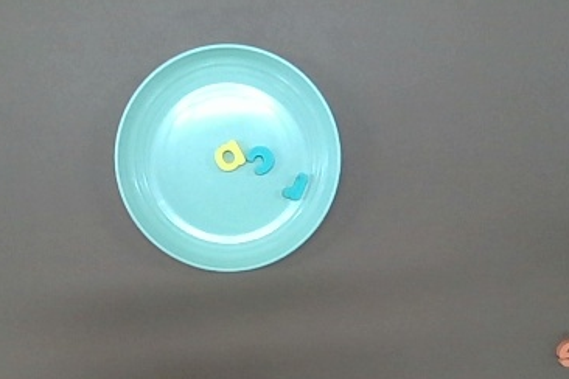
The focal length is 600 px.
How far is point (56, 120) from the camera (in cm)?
54.4
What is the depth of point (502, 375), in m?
0.590
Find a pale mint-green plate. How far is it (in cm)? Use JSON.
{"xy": [162, 208], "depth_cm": 54.7}
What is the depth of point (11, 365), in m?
0.581
